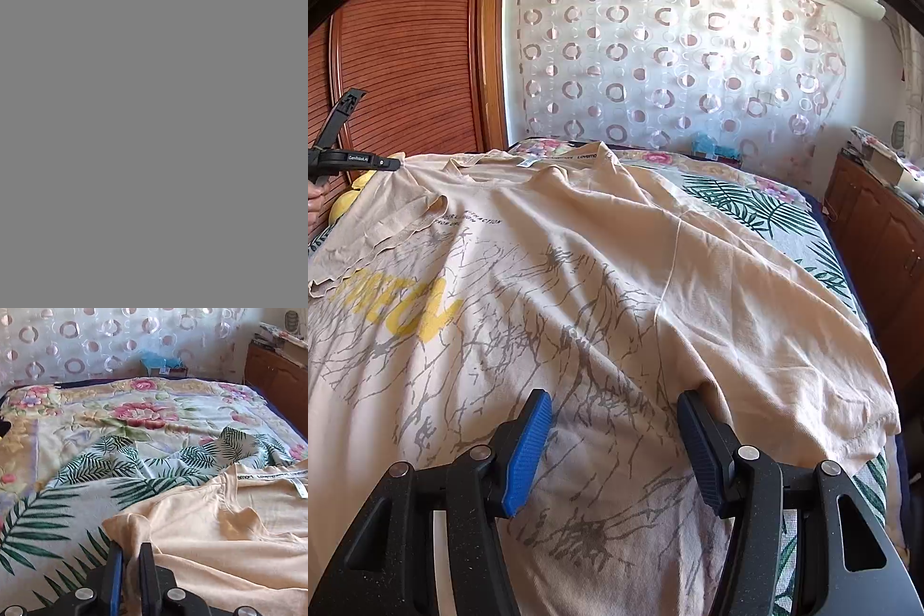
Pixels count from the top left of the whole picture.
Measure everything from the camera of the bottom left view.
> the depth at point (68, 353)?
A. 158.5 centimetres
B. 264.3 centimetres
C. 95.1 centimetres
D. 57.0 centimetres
A.
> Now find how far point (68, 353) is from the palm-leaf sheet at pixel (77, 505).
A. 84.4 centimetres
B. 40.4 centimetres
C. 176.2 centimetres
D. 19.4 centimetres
C.
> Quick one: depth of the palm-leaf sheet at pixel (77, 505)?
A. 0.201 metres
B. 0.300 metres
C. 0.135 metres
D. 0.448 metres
A.
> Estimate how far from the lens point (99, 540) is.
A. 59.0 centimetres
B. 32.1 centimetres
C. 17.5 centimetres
C.
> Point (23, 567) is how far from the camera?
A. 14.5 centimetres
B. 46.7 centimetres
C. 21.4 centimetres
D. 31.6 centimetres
A.
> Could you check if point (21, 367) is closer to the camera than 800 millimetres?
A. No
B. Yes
A.
